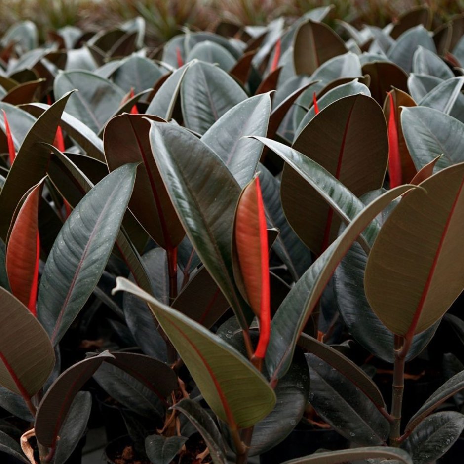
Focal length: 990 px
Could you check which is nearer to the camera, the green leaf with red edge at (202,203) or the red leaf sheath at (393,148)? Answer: The green leaf with red edge.
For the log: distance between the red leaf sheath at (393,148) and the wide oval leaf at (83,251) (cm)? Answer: 35.9 cm.
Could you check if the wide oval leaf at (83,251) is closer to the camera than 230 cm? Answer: Yes.
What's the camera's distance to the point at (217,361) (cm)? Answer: 83.6 cm.
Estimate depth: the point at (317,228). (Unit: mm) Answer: 1062 mm.
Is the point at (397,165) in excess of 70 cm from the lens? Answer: Yes.
